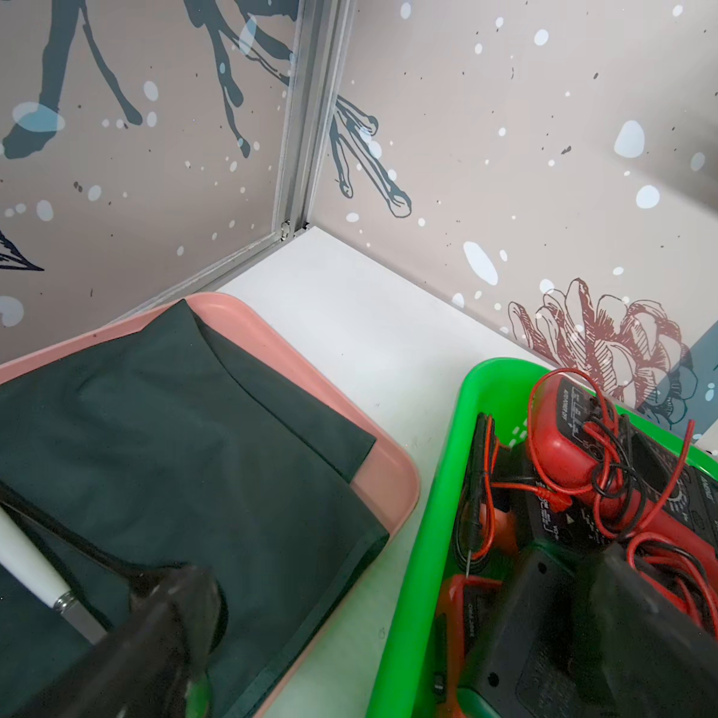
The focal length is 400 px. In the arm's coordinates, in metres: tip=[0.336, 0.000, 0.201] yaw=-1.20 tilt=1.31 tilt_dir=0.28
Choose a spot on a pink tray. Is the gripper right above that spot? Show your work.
Pink tray: at (387, 484)
Spot straight below the gripper: (285, 710)
Gap right in the image ≈ 0.052 m
Gap up in the image ≈ 0.134 m
Image right, in the arm's axes = (cos(yaw), sin(yaw)) = (cos(-1.20), sin(-1.20)) = (0.362, -0.932)
Image up, in the arm's axes = (-sin(yaw), cos(yaw)) = (0.932, 0.362)
Move = gap right × image right + gap up × image up = 0.052 × (0.362, -0.932) + 0.134 × (0.932, 0.362) = (0.144, 0.000) m
New position = tip + move = (0.336, 0.000) + (0.144, 0.000) = (0.480, 0.000) m
Distance to move = √(0.144² + 0.000²) = 0.144 m
Lined up (within 0.02 m)? 0.144 ≥ 0.02, so no
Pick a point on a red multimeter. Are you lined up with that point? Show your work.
Red multimeter: at (710, 522)
Spot straight below the gripper: (285, 710)
Gap right in the image ≈ 0.236 m
Gap up in the image ≈ 0.085 m
Image right, in the arm's axes = (cos(yaw), sin(yaw)) = (cos(-1.20), sin(-1.20)) = (0.362, -0.932)
Image up, in the arm's axes = (-sin(yaw), cos(yaw)) = (0.932, 0.362)
Move = gap right × image right + gap up × image up = 0.236 × (0.362, -0.932) + 0.085 × (0.932, 0.362) = (0.165, -0.189) m
New position = tip + move = (0.336, 0.000) + (0.165, -0.189) = (0.501, -0.189) m
Distance to move = √(0.165² + (-0.189)²) = 0.251 m
Lined up (within 0.02 m)? 0.251 ≥ 0.02, so no
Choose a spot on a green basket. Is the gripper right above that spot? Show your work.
Green basket: at (499, 382)
Spot straight below the gripper: (285, 710)
Gap right in the image ≈ 0.114 m
Gap up in the image ≈ 0.183 m
Image right, in the arm's axes = (cos(yaw), sin(yaw)) = (cos(-1.20), sin(-1.20)) = (0.362, -0.932)
Image up, in the arm's axes = (-sin(yaw), cos(yaw)) = (0.932, 0.362)
Move = gap right × image right + gap up × image up = 0.114 × (0.362, -0.932) + 0.183 × (0.932, 0.362) = (0.212, -0.040) m
New position = tip + move = (0.336, 0.000) + (0.212, -0.040) = (0.548, -0.040) m
Distance to move = √(0.212² + (-0.040)²) = 0.216 m
Lined up (within 0.02 m)? 0.216 ≥ 0.02, so no
